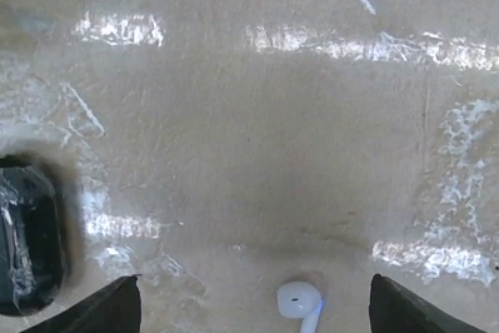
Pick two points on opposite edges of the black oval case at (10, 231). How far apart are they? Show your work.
True size ≈ 6.4 cm
Edges: (0, 156), (23, 316)
Size in pixels = √((23 - 0)² + (316 - 156)²) = 162 px
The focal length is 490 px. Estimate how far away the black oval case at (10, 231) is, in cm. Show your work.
Distance = focal length × true size / size in pixels = 490 × 6.4 / 162 = 19.4 cm
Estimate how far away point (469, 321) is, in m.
0.21
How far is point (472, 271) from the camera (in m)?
0.20
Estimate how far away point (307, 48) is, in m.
0.18
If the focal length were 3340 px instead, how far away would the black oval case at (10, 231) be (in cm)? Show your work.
Distance = focal length × true size / size in pixels = 3340 × 6.4 / 162 = 132.0 cm
